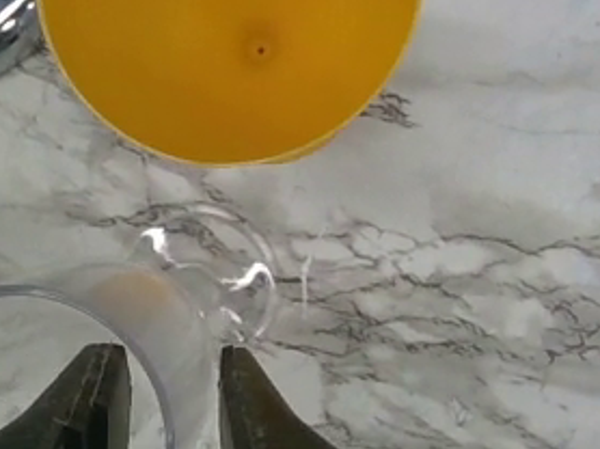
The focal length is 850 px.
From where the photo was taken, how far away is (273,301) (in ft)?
1.140

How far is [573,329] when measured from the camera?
0.345 meters

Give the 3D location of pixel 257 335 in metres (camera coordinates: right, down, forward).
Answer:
(-0.018, 0.046, 0.348)

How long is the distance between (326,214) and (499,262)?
0.231ft

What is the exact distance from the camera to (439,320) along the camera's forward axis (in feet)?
1.135

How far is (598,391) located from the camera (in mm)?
346

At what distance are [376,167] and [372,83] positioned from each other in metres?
0.163

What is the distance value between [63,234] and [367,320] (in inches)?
5.16

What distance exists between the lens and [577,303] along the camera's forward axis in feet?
1.130

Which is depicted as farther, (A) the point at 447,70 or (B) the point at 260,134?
(A) the point at 447,70

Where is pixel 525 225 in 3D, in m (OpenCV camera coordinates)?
(0.087, 0.001, 0.343)

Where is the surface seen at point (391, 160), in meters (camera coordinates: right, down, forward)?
(0.036, -0.025, 0.344)

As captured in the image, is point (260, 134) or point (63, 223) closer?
point (260, 134)

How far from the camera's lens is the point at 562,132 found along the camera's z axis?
0.341 meters

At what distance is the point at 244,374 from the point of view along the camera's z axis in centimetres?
12.5

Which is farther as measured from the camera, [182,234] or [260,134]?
[182,234]

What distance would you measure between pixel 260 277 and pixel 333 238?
3.4cm

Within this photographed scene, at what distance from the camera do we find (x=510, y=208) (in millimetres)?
343

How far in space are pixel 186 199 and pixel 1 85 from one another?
92 mm

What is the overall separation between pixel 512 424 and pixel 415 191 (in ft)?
0.333

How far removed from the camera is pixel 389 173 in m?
0.344
